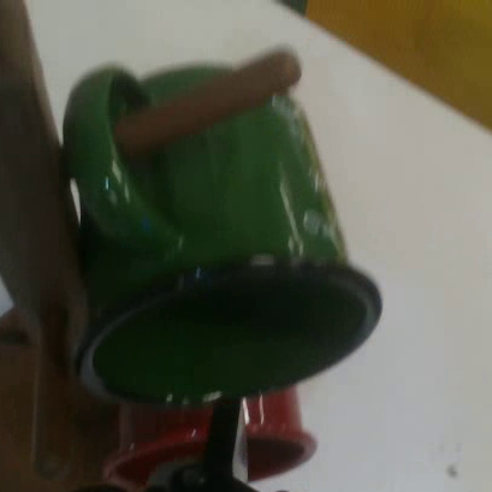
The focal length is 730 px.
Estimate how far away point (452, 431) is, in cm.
45.4
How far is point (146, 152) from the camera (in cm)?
18.0
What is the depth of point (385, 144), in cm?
53.2
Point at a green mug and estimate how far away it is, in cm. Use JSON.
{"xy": [248, 267], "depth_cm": 18.2}
